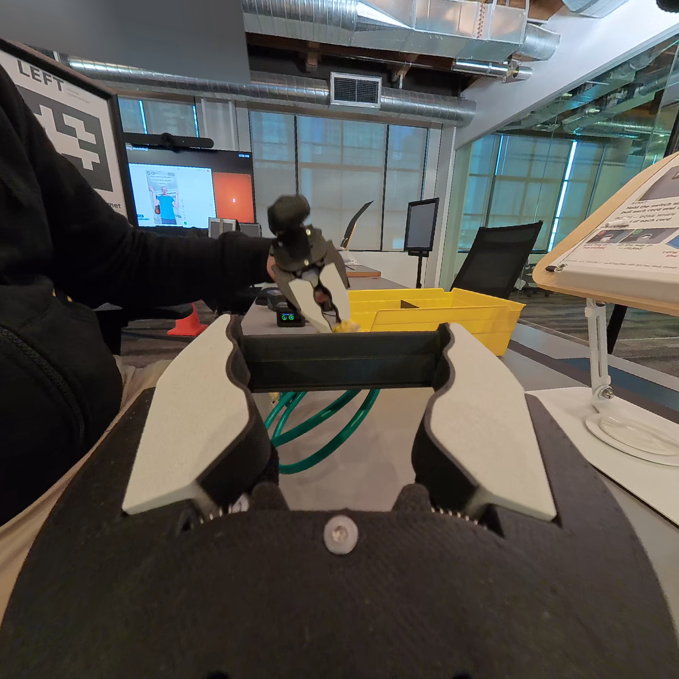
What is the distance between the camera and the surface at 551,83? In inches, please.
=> 115.9
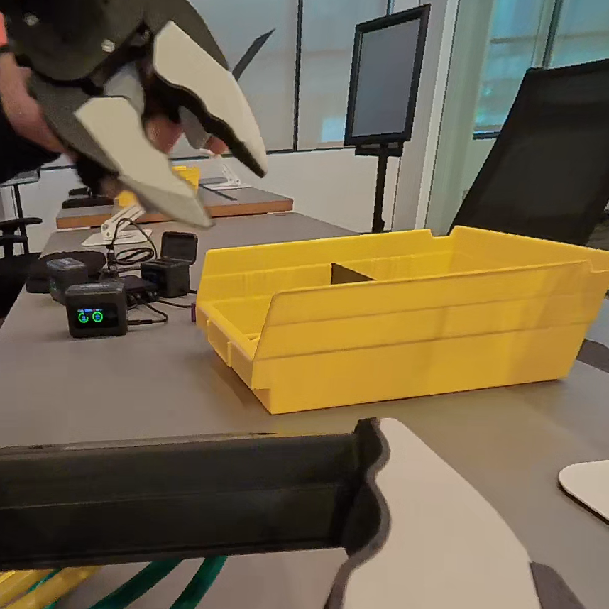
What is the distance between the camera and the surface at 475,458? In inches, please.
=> 16.2
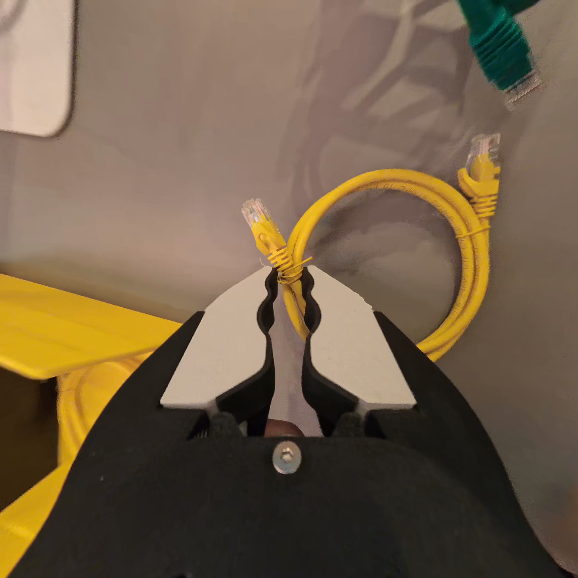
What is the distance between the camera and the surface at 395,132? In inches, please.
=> 5.7
